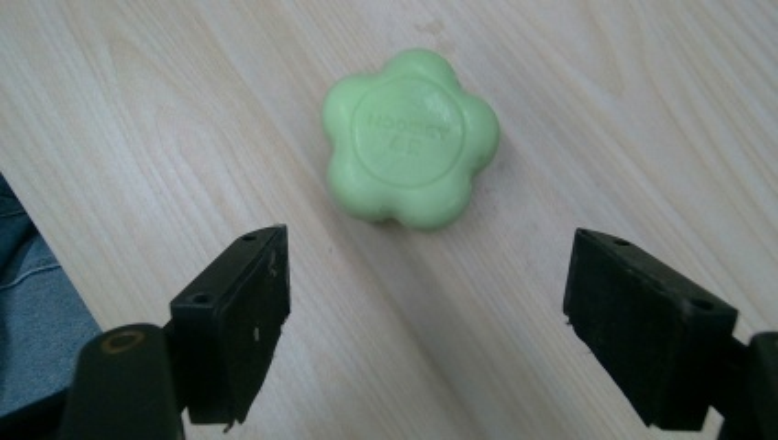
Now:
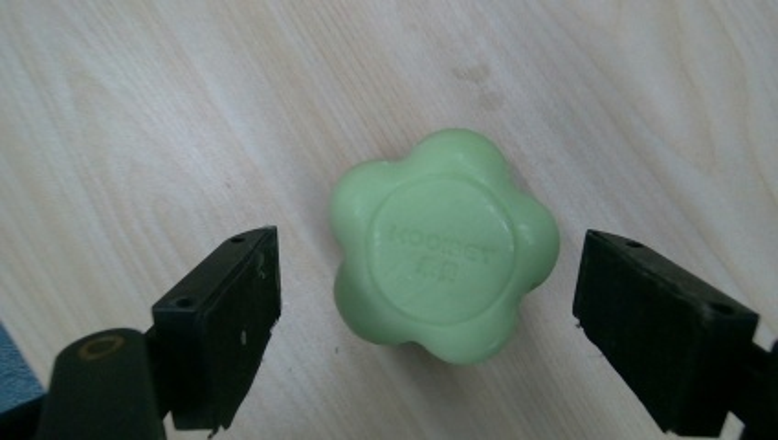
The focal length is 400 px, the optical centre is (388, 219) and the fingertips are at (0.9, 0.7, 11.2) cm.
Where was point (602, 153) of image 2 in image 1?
[536, 83]
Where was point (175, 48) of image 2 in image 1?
[194, 15]
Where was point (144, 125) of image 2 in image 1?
[171, 78]
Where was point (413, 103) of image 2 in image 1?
[385, 51]
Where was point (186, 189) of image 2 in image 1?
[205, 127]
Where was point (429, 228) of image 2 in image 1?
[397, 115]
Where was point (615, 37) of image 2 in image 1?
out of view
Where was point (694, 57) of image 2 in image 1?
[599, 10]
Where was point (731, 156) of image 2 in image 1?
[634, 82]
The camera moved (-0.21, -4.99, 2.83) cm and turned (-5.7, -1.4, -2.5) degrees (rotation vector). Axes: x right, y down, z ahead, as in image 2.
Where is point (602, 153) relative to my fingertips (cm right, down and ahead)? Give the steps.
Same point in image 1: (536, 83)
Lens distortion: small
Corrected for the turn = (536, 83) rotated by (5.7, 1.4, 2.5) degrees = (560, 43)
Disparity in y = 43 - 153 = -110 px
Pixels from centre = 43 - 219 = -176 px
Depth = (focal length × move down - pixels from centre × move ahead) / disparity = (400 × (-4.99) - (-176) × 2.83) / (-110) = (-1996 - (-498.08)) / (-110) = -1497.92 / (-110) = 13.6 cm
Right of the camera = (x - centre x) × depth / focal length = (602 - 388) × 13.6 / 400 = 7.3 cm
Down from the camera = (y - centre y) × depth / focal length = (153 - 219) × 13.6 / 400 = -2.2 cm
Offset = (right, down, depth) - fingertips = (7.3, -2.2, 13.6) - (0.9, 0.7, 11.2) = (6.4, -2.9, 2.4) cm
Between the fingers? no
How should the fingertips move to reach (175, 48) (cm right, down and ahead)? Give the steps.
Same point in image 1: (194, 15)
Lens distortion: small
Corrected for the turn = (194, 15) rotated by (5.7, 1.4, 2.5) degrees = (205, -44)
Disparity in y = -44 - 48 = -92 px
Pixels from centre = -44 - 219 = -263 px
Depth = (focal length × move down - pixels from centre × move ahead) / disparity = (400 × (-4.99) - (-263) × 2.83) / (-92) = (-1996 - (-744.29)) / (-92) = -1251.71 / (-92) = 13.6 cm
Right of the camera = (x - centre x) × depth / focal length = (175 - 388) × 13.6 / 400 = -7.2 cm
Down from the camera = (y - centre y) × depth / focal length = (48 - 219) × 13.6 / 400 = -5.8 cm
Offset = (right, down, depth) - fingertips = (-7.2, -5.8, 13.6) - (0.9, 0.7, 11.2) = (-8.1, -6.5, 2.4) cm
Between the fingers? no
